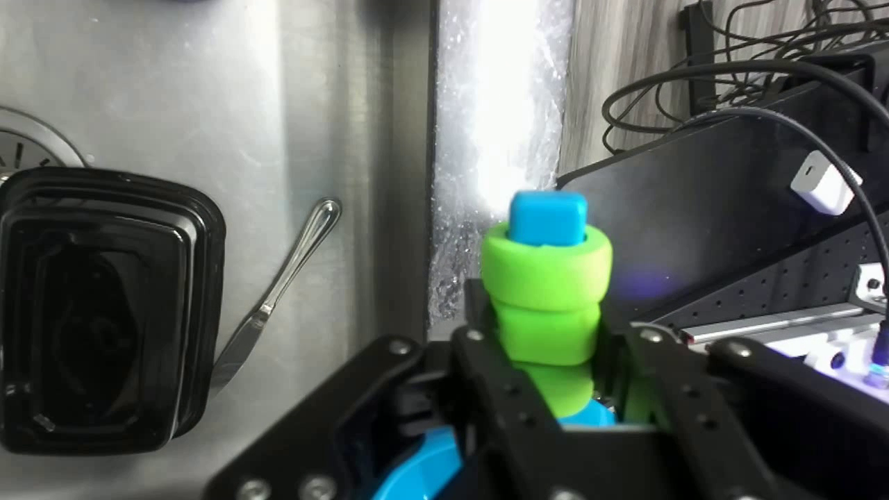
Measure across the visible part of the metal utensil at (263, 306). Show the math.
Actual size: about 19.5 cm
Edges: (209, 389), (335, 199)
Size in pixels = sqrt((335 - 209)^2 + (389 - 199)^2) = 228 px
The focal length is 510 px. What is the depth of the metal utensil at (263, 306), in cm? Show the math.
Depth = focal length * actual size / size in pixels = 510 * 19.5 / 228 = 43.6 cm
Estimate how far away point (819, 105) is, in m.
0.436
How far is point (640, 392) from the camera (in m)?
0.114
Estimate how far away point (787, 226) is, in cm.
46.6
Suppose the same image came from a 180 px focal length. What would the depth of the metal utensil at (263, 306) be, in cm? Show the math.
Depth = focal length * actual size / size in pixels = 180 * 19.5 / 228 = 15.4 cm
